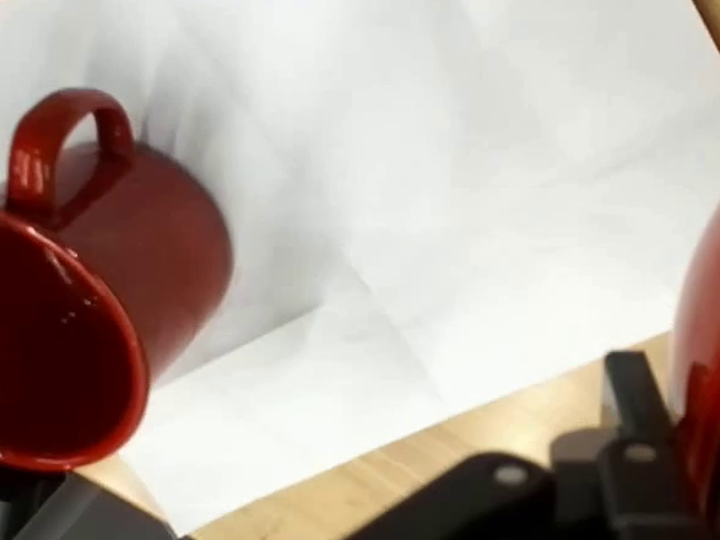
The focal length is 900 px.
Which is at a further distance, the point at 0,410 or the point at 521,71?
the point at 0,410

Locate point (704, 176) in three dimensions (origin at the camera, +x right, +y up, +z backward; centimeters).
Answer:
(11.1, 3.1, -27.9)

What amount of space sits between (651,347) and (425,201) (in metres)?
0.097

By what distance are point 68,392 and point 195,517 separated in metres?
0.115

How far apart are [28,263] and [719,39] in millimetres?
243

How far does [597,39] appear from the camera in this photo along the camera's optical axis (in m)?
0.274

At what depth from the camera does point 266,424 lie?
1.244 ft

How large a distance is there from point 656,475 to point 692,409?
23 millimetres

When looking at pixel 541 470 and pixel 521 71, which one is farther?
pixel 521 71

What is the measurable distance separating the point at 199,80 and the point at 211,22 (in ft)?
0.068

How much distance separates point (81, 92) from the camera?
0.294 m

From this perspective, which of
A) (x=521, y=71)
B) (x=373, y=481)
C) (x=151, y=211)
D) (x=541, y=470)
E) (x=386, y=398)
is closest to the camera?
(x=541, y=470)

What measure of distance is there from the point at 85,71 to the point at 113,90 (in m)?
0.011

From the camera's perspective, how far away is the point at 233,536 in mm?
416

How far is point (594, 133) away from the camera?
28.7 centimetres

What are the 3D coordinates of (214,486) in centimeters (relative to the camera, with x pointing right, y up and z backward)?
(-6.2, -9.5, -40.3)

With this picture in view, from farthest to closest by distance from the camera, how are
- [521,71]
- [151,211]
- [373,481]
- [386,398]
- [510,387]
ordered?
[373,481] > [386,398] > [510,387] > [151,211] > [521,71]

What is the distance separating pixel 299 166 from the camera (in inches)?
12.78

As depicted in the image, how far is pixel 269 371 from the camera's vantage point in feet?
1.204

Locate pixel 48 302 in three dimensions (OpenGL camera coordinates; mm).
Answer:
(-110, -12, -347)

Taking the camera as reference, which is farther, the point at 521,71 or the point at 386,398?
the point at 386,398

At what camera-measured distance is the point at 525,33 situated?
0.280 meters

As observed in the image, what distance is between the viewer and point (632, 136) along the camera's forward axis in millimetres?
283
